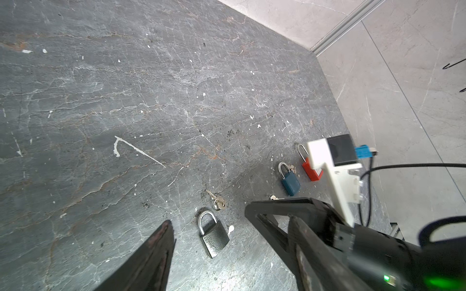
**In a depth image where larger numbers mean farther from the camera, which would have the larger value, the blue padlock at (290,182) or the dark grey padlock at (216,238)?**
The blue padlock

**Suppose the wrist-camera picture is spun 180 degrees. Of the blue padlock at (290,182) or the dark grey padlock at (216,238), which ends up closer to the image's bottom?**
The blue padlock

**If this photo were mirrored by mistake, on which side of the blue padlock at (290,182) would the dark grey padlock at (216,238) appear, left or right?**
Right

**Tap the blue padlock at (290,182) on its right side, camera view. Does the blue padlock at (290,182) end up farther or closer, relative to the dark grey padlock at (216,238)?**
Closer

